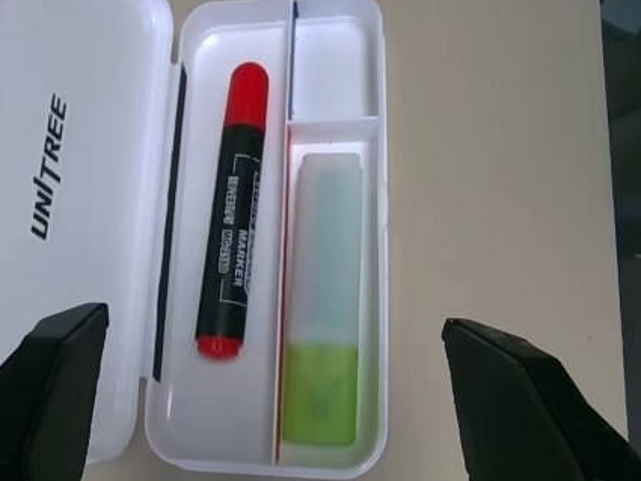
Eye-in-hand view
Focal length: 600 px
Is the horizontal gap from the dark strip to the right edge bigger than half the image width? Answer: Yes
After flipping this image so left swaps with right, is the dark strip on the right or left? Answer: Right
